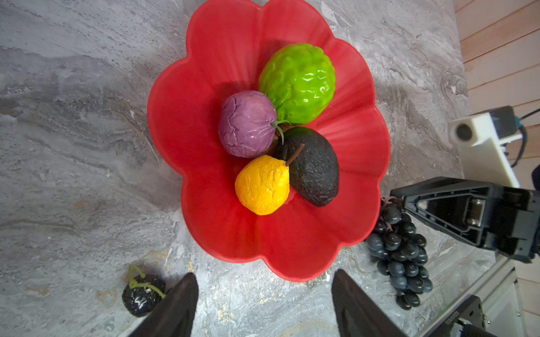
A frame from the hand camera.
Prompt: Hey, quick question: would the purple fruit @ (248, 118) be too wide for the gripper if the fingers open to 3 inches? (Y/N)
Response: N

Prompt: With the gripper camera view in mind, would the yellow fruit @ (261, 184) be wider than 3 inches? (Y/N)
Response: N

Prompt: with the red flower-shaped fruit bowl @ (237, 32) as reference, is the yellow fruit @ (261, 184) up or down in the image
Response: Down

